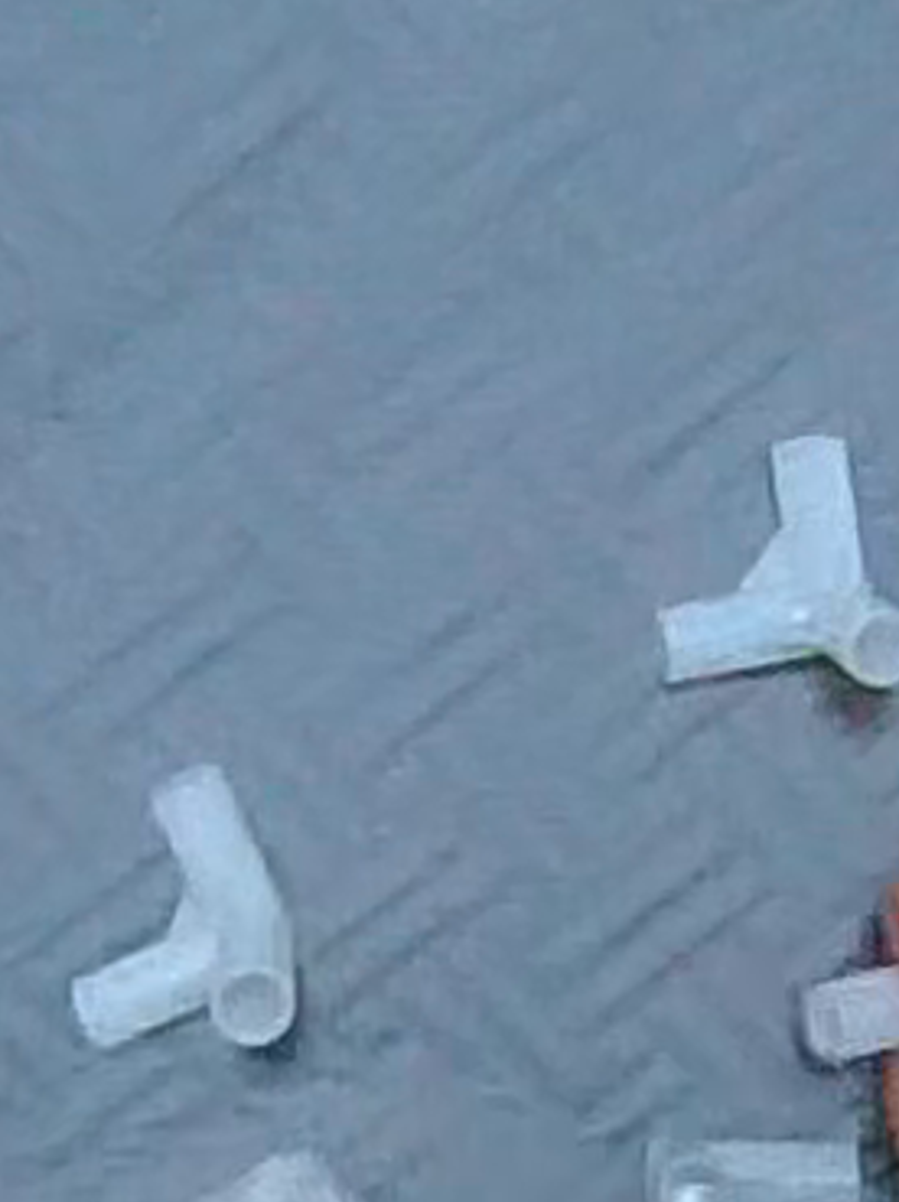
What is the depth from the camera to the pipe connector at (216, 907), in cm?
53.4
